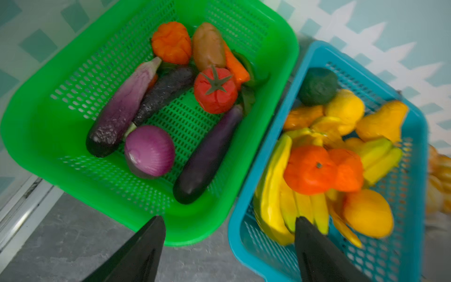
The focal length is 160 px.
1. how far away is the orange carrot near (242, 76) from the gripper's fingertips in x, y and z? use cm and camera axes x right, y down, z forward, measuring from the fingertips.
(2.7, -15.7, 20.8)
